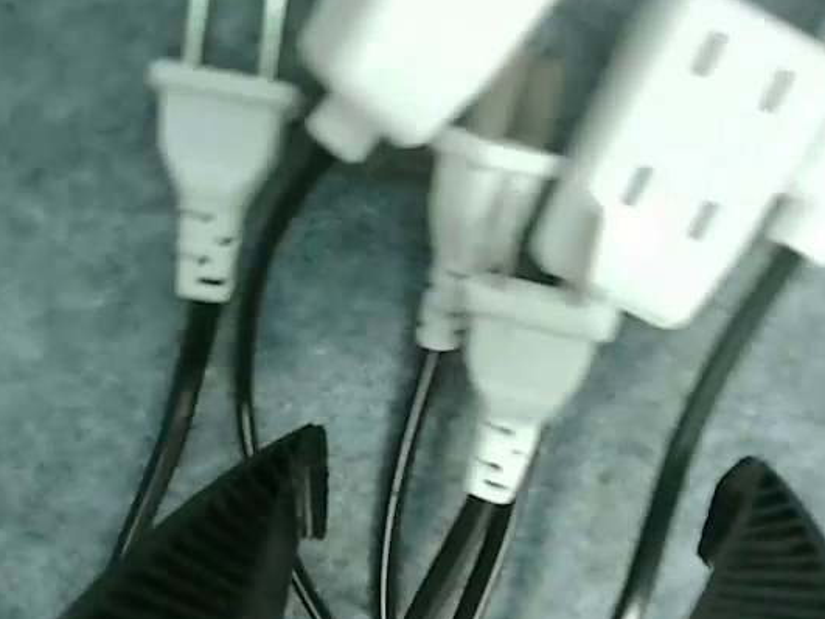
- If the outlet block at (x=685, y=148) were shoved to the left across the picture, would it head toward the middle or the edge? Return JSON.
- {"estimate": "the middle"}
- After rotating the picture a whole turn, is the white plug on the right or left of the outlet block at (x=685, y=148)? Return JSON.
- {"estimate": "left"}
